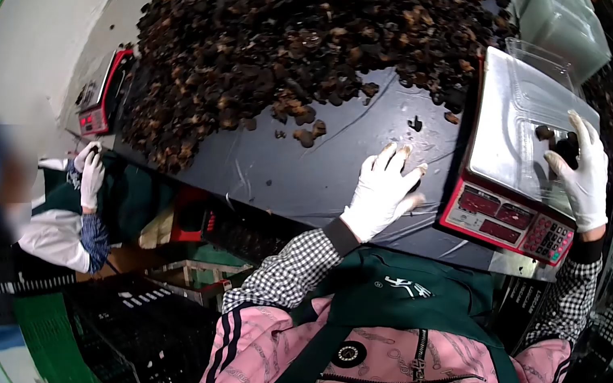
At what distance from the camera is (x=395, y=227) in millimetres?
409

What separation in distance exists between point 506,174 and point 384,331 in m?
0.269

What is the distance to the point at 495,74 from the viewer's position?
10.59 inches

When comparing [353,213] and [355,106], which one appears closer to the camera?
[353,213]

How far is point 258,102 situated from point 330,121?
151 mm

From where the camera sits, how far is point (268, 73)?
1.382 feet

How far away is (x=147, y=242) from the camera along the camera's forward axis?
0.854m

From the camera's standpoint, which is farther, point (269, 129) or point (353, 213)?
point (269, 129)

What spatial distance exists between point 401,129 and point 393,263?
239mm

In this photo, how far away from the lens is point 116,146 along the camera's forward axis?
651 millimetres

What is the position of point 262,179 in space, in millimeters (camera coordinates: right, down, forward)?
(-88, -23, 485)

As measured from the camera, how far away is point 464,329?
8.01 inches

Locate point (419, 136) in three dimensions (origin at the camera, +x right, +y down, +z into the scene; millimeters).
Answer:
(202, -96, 403)

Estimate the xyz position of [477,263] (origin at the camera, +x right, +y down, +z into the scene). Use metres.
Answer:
(0.313, 0.137, 0.362)

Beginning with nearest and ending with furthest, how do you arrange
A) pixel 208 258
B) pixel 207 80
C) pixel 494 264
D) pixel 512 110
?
pixel 512 110 < pixel 494 264 < pixel 207 80 < pixel 208 258

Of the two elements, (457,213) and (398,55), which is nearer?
(457,213)

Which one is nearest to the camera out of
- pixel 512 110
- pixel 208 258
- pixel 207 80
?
pixel 512 110

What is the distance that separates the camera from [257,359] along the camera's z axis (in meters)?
0.200

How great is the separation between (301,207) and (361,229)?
13.5 centimetres

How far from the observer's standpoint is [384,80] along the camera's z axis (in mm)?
418

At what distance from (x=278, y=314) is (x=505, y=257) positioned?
419 millimetres

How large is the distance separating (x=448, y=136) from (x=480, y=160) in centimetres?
12.1

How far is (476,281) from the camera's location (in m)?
0.377
